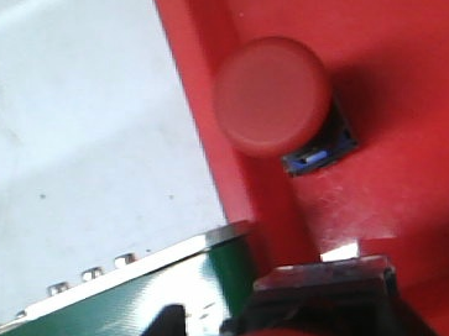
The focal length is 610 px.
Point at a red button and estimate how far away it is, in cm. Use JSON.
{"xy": [273, 83], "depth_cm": 18.9}
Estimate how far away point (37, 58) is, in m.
0.299
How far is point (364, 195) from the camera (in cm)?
25.4
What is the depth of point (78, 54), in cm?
29.3
